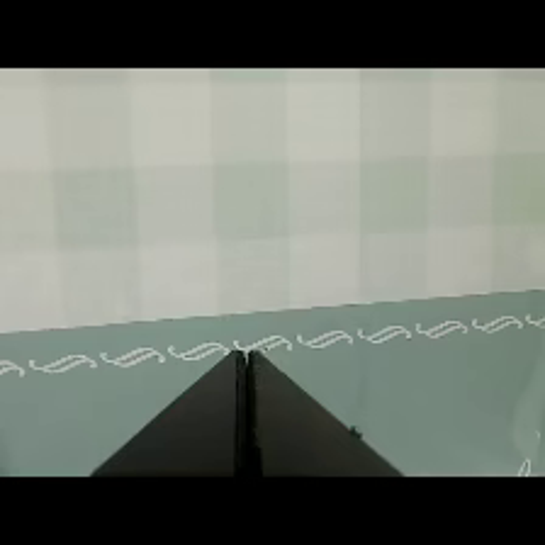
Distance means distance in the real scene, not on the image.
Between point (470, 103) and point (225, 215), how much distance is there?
0.144m

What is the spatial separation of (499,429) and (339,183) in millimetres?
179

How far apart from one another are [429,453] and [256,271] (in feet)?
0.500

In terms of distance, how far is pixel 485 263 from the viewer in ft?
1.078

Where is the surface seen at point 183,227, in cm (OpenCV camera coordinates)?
(-3.5, -2.7, 29.4)

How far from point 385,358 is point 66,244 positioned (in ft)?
0.594

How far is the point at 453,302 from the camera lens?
329 millimetres

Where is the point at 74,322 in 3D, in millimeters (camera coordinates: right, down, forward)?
(-90, 20, 292)

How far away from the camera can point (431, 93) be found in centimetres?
30.4

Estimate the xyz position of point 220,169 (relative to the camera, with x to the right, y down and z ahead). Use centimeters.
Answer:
(-1.7, -5.6, 29.1)

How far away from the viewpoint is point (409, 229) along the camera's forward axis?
316 millimetres

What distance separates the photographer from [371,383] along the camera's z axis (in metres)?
0.329

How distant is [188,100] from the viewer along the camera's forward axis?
0.927 ft

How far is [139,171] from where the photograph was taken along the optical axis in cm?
28.5

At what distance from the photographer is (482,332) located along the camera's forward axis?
0.336m

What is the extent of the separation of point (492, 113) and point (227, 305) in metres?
0.175

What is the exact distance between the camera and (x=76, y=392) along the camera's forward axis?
29.8cm

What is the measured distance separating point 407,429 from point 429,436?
0.015 m
